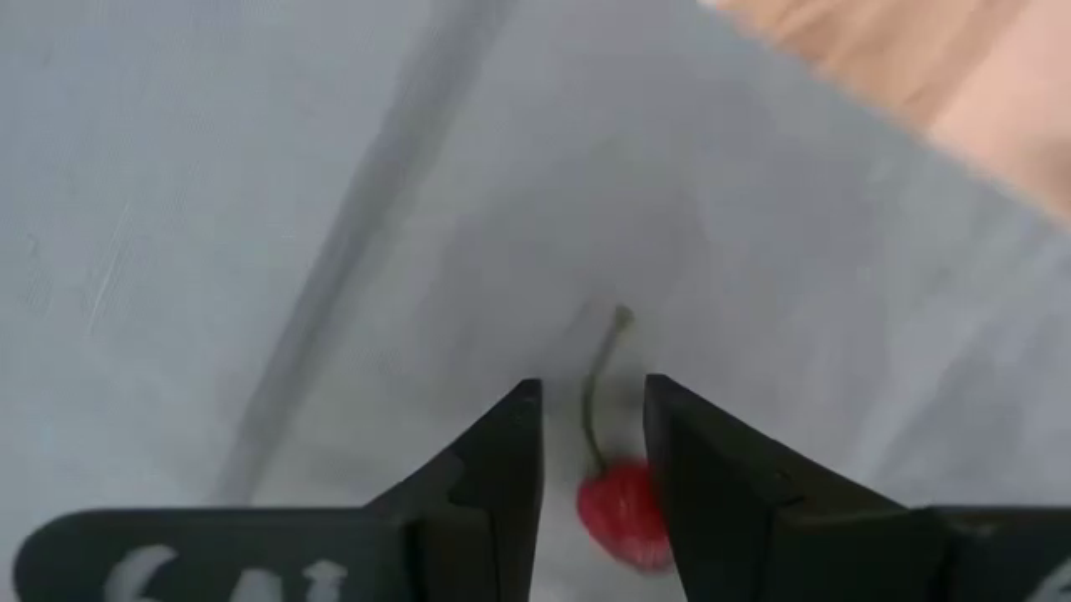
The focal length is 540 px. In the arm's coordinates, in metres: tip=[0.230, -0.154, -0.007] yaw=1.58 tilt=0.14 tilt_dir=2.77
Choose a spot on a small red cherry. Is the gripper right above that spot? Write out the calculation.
Small red cherry: pixel (623, 517)
Where the gripper would land: (585, 384)
Gap right in the picture: about 0.007 m
Gap up in the picture: about -0.027 m
Picture right, in the arm's axes = (cos(yaw), sin(yaw)) = (cos(1.58), sin(1.58)) = (-0.009, 1.000)
Picture up, in the arm's axes = (-sin(yaw), cos(yaw)) = (-1.000, -0.009)
Move = gap right * picture right + gap up * picture up = 0.007 * (-0.009, 1.000) + (-0.027) * (-1.000, -0.009) = (0.027, 0.007) m
New position = tip + move = (0.230, -0.154) + (0.027, 0.007) = (0.257, -0.147) m
Length of the move = sqrt(0.027^2 + 0.007^2) = 0.028 m
Lined up (within 0.02 m)? 0.028 >= 0.02, so no
